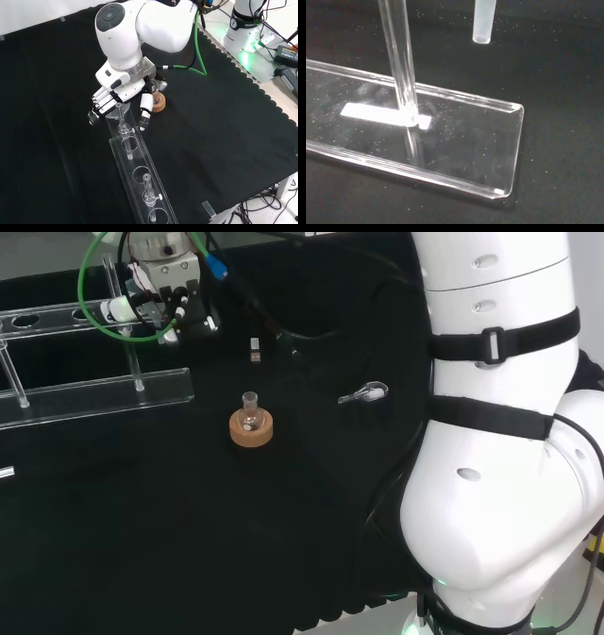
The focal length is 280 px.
Is pixel (570, 11) nearer to the point the photo was taken from than pixel (329, 87)? Reply YES or NO.
NO

Range to pixel (473, 175)? Use centimeters.
23.6cm

Distance of pixel (546, 125) from the lens? Use centimeters.
27.2cm

How much distance separates the camera from pixel (526, 37)? Use centimeters.
36.1cm

Find the depth of pixel (474, 86). Use centimeters.
30.3cm

